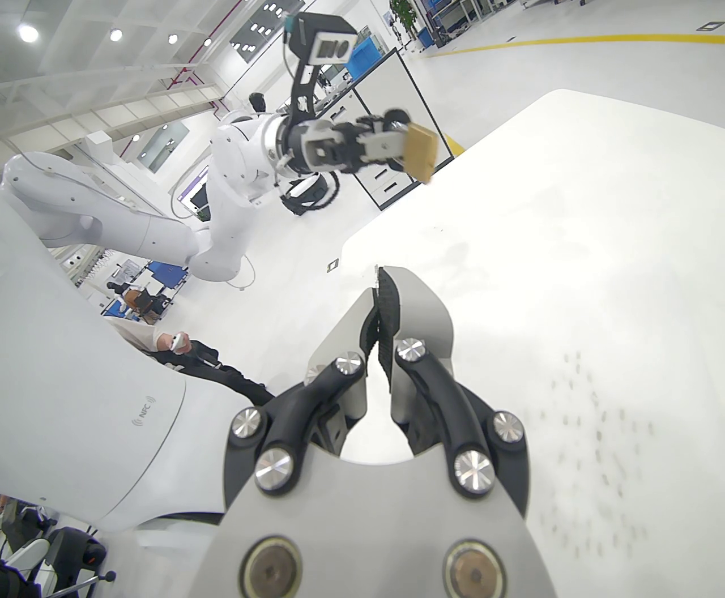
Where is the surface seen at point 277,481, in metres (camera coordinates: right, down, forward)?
(-0.018, 0.040, 0.052)

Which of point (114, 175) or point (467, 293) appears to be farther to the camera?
point (114, 175)

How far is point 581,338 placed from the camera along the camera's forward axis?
0.780 ft

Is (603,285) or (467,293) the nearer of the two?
(603,285)

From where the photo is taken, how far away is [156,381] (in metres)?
0.365

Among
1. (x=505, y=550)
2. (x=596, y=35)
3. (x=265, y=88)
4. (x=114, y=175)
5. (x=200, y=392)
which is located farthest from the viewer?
(x=265, y=88)

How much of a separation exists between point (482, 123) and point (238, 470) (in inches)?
106.82

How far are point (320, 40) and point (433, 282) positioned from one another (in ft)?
1.045

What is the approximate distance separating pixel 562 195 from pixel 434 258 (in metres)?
0.193

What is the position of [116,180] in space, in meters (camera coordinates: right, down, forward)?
(-3.912, -1.577, 3.994)

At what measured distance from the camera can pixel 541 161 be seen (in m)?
0.431

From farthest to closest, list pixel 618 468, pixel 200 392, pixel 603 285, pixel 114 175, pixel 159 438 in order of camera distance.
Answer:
pixel 114 175, pixel 200 392, pixel 159 438, pixel 603 285, pixel 618 468

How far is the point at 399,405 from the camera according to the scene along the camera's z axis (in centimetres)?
9.1

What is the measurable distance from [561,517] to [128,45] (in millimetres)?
6548

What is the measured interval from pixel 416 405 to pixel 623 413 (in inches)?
8.40

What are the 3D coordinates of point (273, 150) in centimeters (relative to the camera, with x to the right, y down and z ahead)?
(-10.9, -15.7, 32.0)

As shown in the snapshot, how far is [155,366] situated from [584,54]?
317.3cm

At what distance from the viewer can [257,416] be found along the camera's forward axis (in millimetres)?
72

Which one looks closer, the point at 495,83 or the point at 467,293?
the point at 467,293

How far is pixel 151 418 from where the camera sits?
33.5cm

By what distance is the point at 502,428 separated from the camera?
0.067 m

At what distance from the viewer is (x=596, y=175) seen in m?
0.343

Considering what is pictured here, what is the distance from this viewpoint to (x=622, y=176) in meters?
0.317
